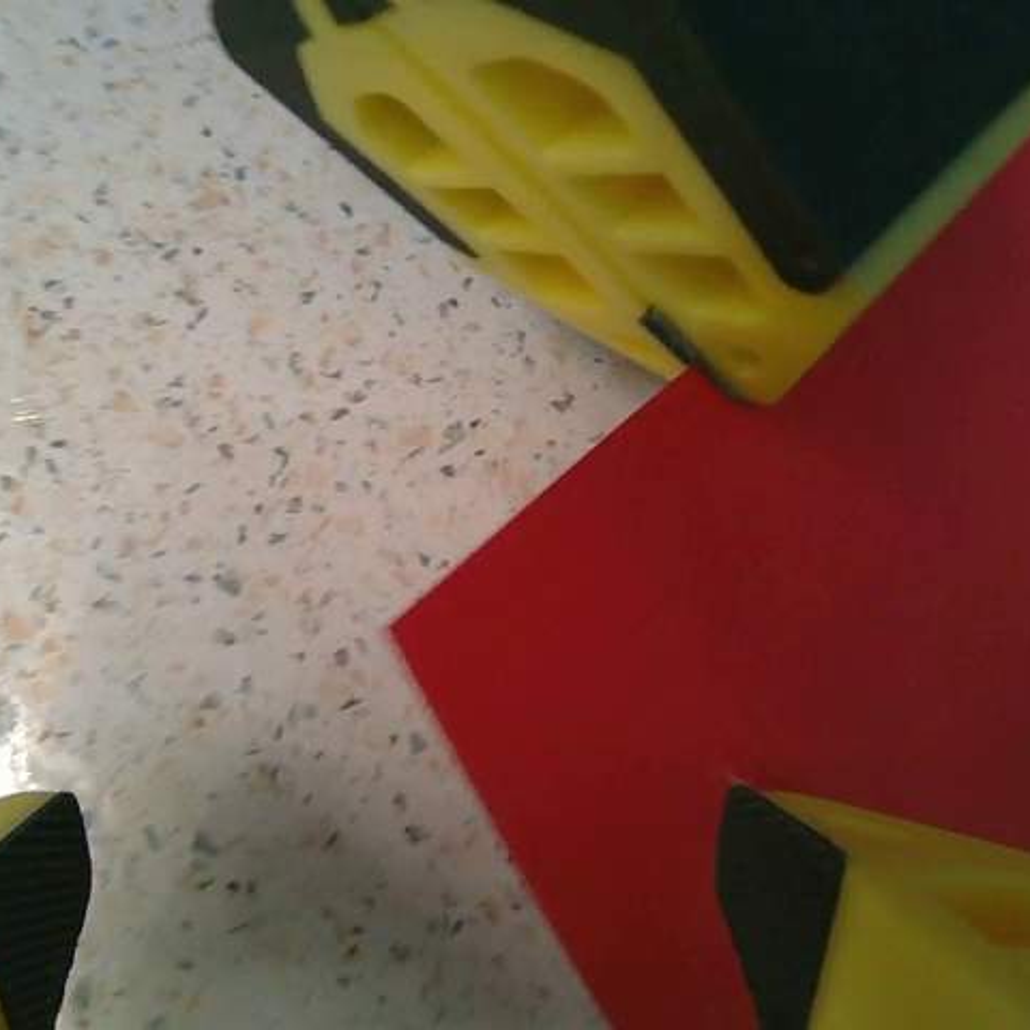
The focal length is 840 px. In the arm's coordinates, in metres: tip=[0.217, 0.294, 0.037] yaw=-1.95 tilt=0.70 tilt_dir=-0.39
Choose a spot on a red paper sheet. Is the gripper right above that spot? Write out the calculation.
Red paper sheet: pixel (810, 595)
Where the gripper would land: (402, 812)
Error right in the image ≈ 0.054 m
Error up in the image ≈ 0.028 m
Image right, in the arm's axes = (cos(yaw), sin(yaw)) = (cos(-1.95), sin(-1.95)) = (-0.370, -0.929)
Image up, in the arm's axes = (-sin(yaw), cos(yaw)) = (0.929, -0.370)
Move = error right * image right + error up * image up = 0.054 * (-0.370, -0.929) + 0.028 * (0.929, -0.370) = (0.006, -0.061) m
Target = tip + move = (0.217, 0.294) + (0.006, -0.061) = (0.223, 0.233) m
Length of the move = sqrt(0.006^2 + (-0.061)^2) = 0.061 m
Lined up (within 0.02 m)? 0.061 >= 0.02, so no
